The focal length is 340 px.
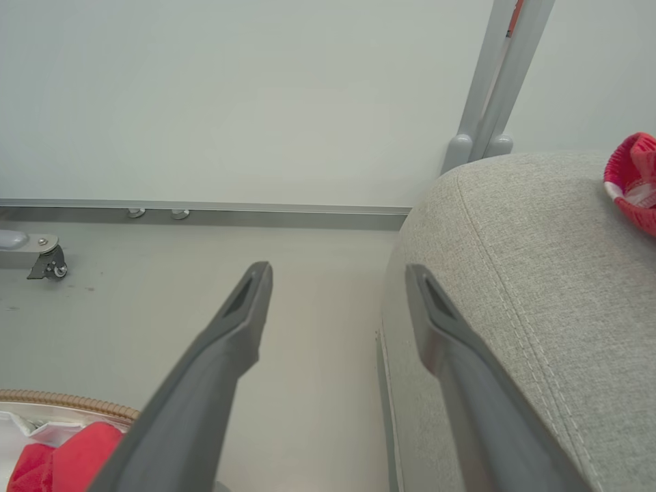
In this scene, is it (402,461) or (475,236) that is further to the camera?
(402,461)

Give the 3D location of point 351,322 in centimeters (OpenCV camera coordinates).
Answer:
(4.1, 13.1, 57.3)

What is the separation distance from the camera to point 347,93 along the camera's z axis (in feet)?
1.729

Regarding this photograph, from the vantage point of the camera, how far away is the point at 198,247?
2.276 ft

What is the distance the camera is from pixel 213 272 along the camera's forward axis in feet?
2.126

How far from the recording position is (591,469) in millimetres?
143

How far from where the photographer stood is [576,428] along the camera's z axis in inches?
6.09

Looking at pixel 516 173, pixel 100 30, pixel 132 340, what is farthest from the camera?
pixel 132 340

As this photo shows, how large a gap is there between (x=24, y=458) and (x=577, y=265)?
1.810 feet

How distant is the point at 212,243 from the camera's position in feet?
2.308

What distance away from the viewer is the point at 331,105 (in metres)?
0.540

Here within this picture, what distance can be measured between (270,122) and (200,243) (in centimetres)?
30.2

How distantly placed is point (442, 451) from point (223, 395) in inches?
7.70

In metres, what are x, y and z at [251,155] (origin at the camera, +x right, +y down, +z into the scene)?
(-0.138, -0.164, 0.603)

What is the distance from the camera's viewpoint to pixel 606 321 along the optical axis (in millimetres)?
178

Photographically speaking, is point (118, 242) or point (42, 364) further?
point (118, 242)

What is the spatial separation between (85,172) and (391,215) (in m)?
0.606
